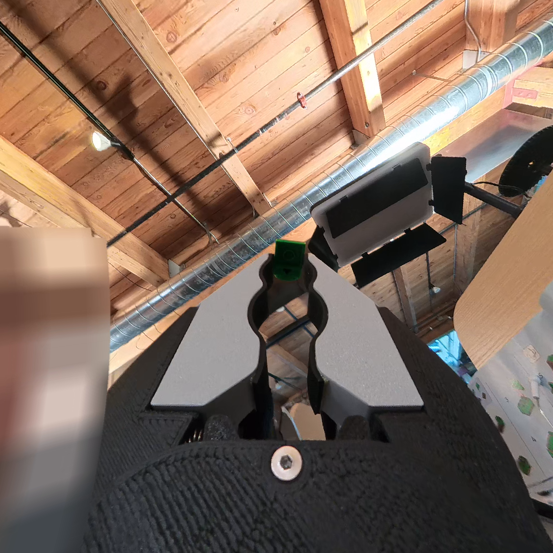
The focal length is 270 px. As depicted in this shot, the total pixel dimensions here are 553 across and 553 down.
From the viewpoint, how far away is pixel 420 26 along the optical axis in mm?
2237

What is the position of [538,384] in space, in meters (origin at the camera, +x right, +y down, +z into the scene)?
(0.276, 0.114, 0.262)

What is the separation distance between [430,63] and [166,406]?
3.477 m

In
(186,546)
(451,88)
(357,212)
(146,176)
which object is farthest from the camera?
(146,176)

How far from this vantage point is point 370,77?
202.4 cm

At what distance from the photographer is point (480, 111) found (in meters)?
2.304

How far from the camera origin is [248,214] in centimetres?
288.6

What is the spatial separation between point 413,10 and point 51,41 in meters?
2.651

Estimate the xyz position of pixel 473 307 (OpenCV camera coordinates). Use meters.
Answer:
(0.275, 0.044, 0.355)

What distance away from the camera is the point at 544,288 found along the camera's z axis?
25.7 centimetres

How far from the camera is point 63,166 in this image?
7.060ft

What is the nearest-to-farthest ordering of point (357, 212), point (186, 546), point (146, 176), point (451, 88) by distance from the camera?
1. point (186, 546)
2. point (357, 212)
3. point (451, 88)
4. point (146, 176)

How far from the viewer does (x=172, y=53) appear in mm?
1907

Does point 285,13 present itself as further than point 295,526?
Yes

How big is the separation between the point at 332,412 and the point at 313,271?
5.9cm

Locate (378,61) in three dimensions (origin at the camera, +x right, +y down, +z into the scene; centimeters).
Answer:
(90.4, -188.9, 231.1)

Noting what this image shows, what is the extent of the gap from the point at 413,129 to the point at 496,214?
358.6 centimetres

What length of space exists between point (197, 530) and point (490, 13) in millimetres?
3495

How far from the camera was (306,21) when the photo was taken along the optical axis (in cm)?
200.0

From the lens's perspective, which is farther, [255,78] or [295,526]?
[255,78]

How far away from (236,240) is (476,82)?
2.116 meters

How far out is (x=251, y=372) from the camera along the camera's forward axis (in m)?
0.072

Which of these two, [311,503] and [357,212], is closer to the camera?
[311,503]
